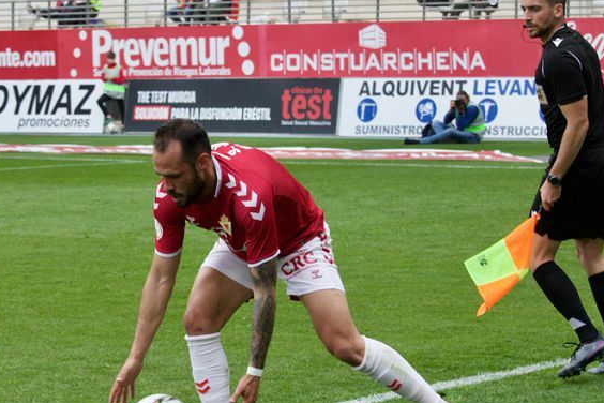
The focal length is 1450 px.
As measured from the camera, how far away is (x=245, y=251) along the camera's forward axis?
602cm

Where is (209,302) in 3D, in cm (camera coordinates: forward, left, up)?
(617, 40, -43)

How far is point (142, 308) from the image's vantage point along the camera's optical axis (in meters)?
5.97

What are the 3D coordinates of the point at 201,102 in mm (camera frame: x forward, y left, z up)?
(30065, 2084, 2064)

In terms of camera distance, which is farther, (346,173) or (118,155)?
(118,155)

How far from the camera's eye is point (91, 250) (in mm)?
13362

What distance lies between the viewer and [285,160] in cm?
2389

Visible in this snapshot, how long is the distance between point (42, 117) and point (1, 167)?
8550mm

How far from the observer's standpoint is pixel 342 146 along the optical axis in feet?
85.6

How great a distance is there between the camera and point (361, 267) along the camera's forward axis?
1208 cm

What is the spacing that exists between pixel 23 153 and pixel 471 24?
9087mm

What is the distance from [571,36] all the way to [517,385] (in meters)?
1.85

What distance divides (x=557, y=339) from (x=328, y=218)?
22.5 ft

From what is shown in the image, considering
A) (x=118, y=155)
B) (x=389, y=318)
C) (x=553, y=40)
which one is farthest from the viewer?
(x=118, y=155)

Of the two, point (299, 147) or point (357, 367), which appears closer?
point (357, 367)

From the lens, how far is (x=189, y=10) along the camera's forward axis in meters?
33.1

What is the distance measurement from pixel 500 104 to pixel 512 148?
2.51m

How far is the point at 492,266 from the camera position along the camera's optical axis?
7954 millimetres

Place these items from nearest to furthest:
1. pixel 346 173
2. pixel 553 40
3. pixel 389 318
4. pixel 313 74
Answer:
pixel 553 40 < pixel 389 318 < pixel 346 173 < pixel 313 74

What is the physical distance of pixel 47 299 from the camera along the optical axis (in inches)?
419

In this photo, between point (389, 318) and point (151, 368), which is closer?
point (151, 368)

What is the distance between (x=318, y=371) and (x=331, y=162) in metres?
15.1

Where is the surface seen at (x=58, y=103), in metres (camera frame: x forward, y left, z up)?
(31.19, 5.29, 2.13)
